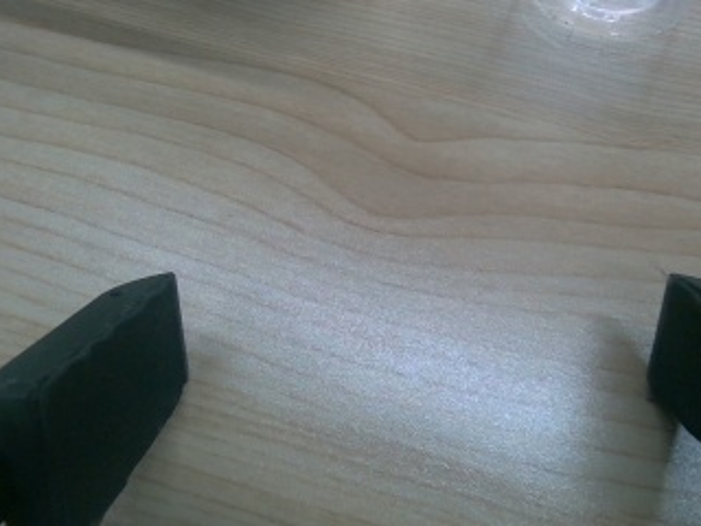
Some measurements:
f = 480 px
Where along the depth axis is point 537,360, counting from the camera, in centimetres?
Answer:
9.6 centimetres
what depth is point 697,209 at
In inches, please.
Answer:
4.3 inches
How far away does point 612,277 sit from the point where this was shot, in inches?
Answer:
4.1 inches
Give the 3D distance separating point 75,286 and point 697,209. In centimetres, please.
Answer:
14.6 centimetres
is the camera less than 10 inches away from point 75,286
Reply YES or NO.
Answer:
YES
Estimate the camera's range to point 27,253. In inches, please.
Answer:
4.5 inches
